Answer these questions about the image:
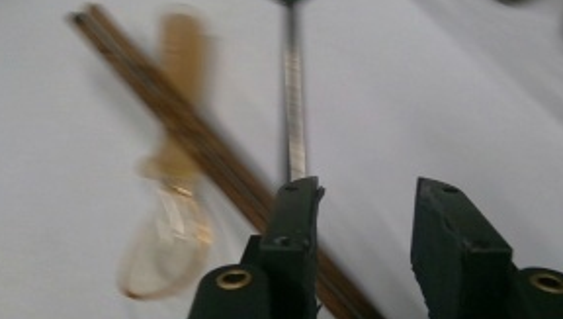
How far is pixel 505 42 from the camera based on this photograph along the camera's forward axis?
0.174 metres

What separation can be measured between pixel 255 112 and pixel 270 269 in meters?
0.112

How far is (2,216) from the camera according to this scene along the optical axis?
0.175 m

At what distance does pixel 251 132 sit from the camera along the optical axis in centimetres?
17.4

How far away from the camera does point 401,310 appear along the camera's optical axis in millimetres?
130

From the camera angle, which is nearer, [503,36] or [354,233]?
[354,233]

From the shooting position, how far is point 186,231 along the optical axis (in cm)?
15.7

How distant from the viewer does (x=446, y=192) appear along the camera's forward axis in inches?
3.52

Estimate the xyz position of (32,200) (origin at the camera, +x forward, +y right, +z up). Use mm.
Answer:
(176, -97, -16)

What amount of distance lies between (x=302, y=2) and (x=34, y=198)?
0.143 metres

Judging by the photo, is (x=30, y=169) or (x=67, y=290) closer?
(x=67, y=290)

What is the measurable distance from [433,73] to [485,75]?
2.1cm

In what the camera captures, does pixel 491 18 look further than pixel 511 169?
Yes

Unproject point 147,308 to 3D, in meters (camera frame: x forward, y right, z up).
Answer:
(0.146, -0.045, -0.050)

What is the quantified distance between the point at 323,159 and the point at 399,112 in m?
0.036

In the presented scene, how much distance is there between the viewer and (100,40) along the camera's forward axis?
0.217 metres

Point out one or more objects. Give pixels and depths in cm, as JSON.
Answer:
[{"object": "chopsticks", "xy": [194, 132], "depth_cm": 17.6}]

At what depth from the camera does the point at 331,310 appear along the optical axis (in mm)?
134
